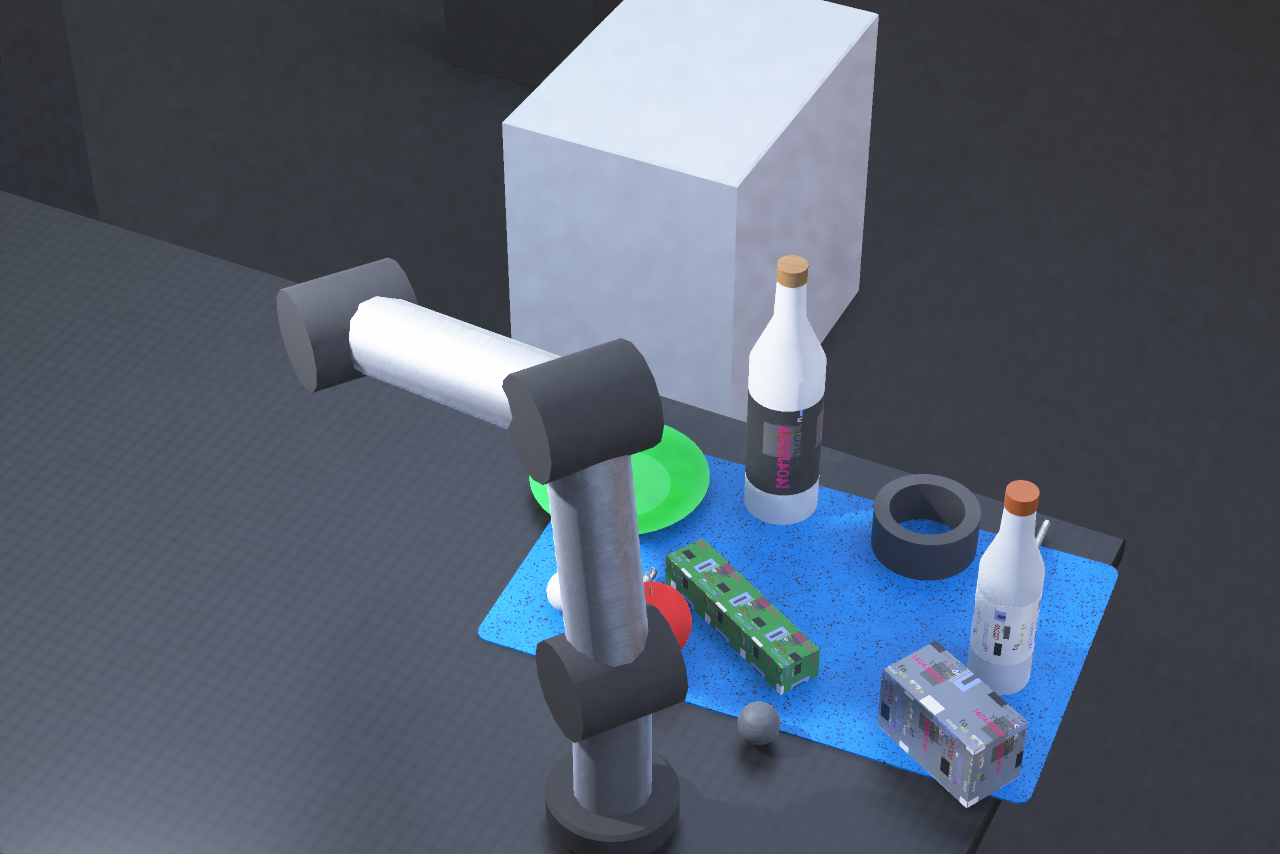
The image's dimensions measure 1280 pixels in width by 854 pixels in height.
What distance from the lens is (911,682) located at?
2190 mm

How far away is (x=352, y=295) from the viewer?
6.685 ft

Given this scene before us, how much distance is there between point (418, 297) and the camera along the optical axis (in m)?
4.270

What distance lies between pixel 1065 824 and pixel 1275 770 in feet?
1.070

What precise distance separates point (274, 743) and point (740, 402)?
1719 millimetres

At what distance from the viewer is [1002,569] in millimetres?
2190

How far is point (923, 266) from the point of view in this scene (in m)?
4.341

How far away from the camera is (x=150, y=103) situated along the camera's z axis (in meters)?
4.759

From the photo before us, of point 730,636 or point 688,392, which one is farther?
point 688,392

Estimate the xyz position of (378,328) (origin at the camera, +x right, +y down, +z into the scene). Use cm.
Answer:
(-21.8, -8.2, 201.2)

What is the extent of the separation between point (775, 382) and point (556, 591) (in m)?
0.294

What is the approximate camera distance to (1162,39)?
16.227 feet

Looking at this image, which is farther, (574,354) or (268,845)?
(268,845)

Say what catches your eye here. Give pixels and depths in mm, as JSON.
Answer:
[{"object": "bottle", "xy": [1008, 596], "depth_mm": 2200}, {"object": "ball", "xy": [758, 723], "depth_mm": 2207}]

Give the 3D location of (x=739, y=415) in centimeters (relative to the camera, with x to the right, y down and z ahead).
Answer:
(15.9, -1.8, 386.3)

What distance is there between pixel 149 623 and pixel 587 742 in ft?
1.727

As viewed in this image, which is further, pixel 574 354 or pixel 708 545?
pixel 708 545

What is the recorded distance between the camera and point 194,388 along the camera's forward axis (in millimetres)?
2640
